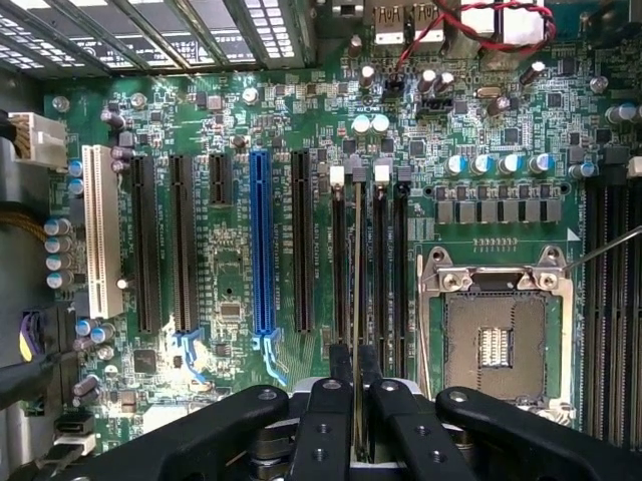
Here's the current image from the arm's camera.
Operator: what is distance of point (527, 57) to the camera
Robot: 173 millimeters
Operator: Where along the depth axis is the white socket @ (100, 229), counting from the camera?
Robot: 189 millimeters
Operator: The blue socket @ (261, 241) — depth?
Robot: 193 millimeters
Operator: Point (180, 465) or the ram @ (357, 280): which one is farther away from the camera?
Robot: The ram @ (357, 280)
Operator: For this image, determine the depth of the bare CPU socket @ (497, 341).
Robot: 196 millimeters
